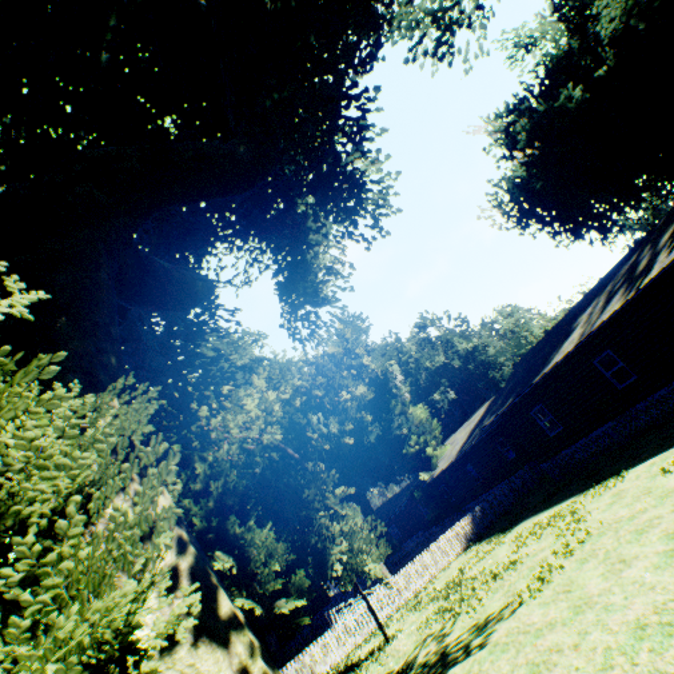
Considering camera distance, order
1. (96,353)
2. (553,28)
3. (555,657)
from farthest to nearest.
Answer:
(553,28)
(96,353)
(555,657)

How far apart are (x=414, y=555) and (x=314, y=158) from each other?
124ft

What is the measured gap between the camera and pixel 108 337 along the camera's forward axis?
8807mm

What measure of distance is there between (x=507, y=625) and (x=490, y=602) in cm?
309

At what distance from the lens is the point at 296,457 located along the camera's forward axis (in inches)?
1480

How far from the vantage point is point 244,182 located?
13687 mm

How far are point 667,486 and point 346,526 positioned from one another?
35.8ft

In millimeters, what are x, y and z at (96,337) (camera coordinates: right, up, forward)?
(-4589, 16, 8449)

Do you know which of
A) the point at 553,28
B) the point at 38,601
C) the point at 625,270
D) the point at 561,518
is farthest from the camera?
the point at 553,28

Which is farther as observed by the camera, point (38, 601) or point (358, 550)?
point (358, 550)

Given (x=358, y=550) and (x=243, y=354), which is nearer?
(x=358, y=550)

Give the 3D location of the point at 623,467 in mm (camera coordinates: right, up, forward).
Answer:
(10408, -4713, 15083)

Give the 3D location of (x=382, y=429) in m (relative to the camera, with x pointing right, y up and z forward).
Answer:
(4.34, -8.55, 40.06)

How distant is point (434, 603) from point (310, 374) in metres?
29.2

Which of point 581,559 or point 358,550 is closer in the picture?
point 581,559

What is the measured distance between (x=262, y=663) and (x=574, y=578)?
23.0ft

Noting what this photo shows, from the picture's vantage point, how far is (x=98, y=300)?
29.6 ft

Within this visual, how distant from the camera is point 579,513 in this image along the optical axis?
13719mm

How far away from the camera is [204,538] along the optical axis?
32.5 metres

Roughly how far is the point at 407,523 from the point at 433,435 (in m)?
19.4

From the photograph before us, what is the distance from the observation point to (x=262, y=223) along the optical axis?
24822 millimetres

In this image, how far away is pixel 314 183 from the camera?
2088 cm

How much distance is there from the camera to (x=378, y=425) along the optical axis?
3740 centimetres
